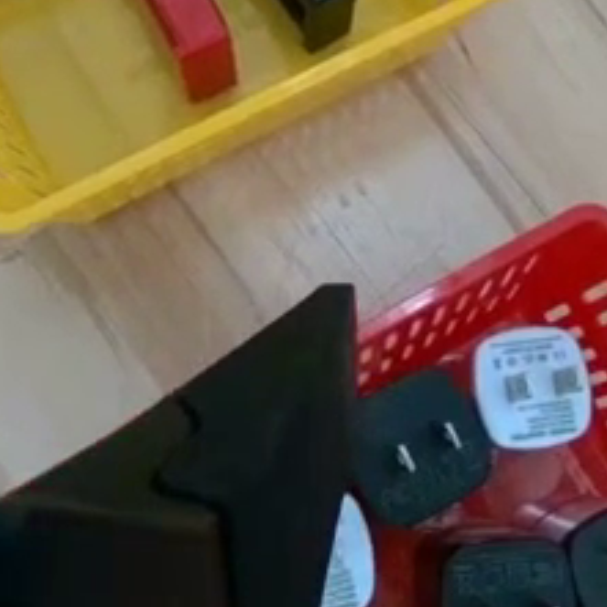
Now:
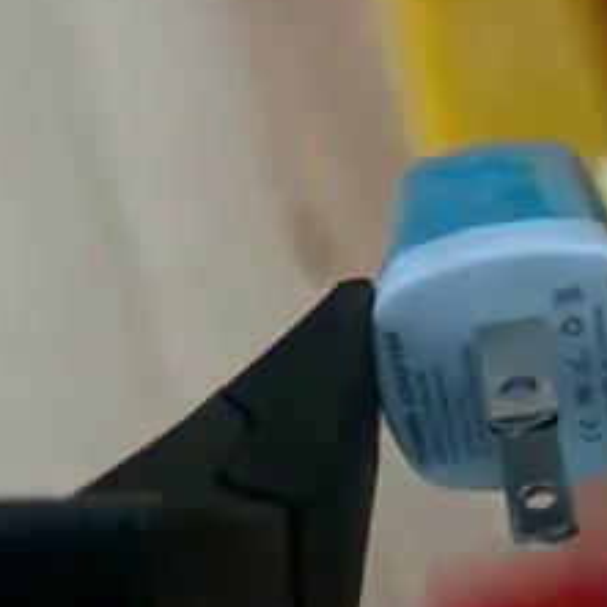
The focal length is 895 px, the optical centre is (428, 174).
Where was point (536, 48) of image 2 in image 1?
[78, 33]
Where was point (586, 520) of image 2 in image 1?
hidden
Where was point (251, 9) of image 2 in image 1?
out of view
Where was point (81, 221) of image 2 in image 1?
out of view
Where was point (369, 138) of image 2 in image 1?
out of view
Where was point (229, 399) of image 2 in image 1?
on the gripper
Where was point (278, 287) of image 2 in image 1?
out of view
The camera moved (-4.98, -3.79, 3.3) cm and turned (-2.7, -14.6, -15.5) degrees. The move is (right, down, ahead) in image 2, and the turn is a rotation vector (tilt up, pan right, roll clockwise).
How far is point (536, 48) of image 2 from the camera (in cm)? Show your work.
Match in image 1: (78, 33)
Lens distortion: small
With the camera's turn undone = (78, 33) rotated by (2.7, 14.6, 15.5) degrees = (370, -56)
Disparity in x = 370 - 536 = -166 px
Pixels from centre = 370 - 428 = -58 px
Depth = (focal length * move right - pixels from centre * move ahead) / disparity = (895 * (-4.98) - (-58) * 3.3) / (-166) = (-4457.1 - (-191.4)) / (-166) = -4265.7 / (-166) = 25.7 cm
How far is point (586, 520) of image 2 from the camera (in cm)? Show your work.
Match in image 1: hidden, so can't triangulate
Depth ~ 22.6 cm
